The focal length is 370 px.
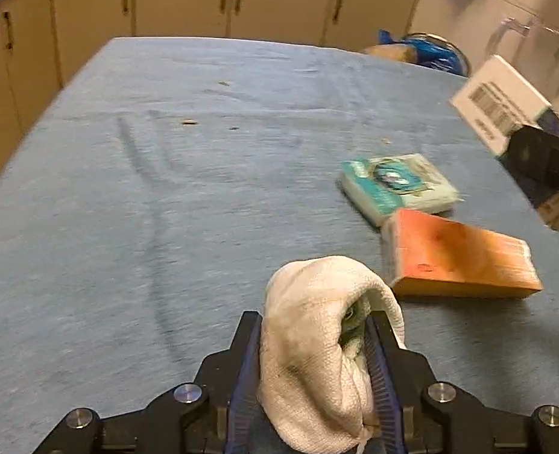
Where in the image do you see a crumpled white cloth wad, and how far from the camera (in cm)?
(318, 362), 9.4 cm

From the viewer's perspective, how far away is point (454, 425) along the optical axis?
2.52 inches

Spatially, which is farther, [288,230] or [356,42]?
[356,42]

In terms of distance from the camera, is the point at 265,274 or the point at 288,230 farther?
the point at 288,230

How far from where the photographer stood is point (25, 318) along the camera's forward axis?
0.157m

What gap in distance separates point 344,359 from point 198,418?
0.143 ft

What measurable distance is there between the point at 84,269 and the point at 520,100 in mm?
232

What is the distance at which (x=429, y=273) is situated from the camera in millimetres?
186

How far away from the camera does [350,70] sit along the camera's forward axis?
0.442m

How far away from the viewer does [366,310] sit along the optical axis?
0.382 feet

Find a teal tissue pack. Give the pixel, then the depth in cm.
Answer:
[397, 187], 24.1 cm

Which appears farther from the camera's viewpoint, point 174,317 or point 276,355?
point 174,317

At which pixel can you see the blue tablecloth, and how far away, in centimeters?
[107,259], 19.2 centimeters

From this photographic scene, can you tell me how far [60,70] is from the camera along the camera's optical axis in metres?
1.272

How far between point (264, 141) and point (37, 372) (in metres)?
0.231

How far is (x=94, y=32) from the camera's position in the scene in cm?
118.7

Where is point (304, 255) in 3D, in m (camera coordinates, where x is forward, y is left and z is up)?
(0.215, -0.014, -0.017)

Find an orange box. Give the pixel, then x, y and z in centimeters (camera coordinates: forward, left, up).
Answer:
[457,262], at (19.3, -10.1, -2.1)

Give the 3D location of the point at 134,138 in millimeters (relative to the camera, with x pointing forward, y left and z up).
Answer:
(277, 118, 70)

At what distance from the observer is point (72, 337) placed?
156mm

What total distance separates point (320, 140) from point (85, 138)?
198mm
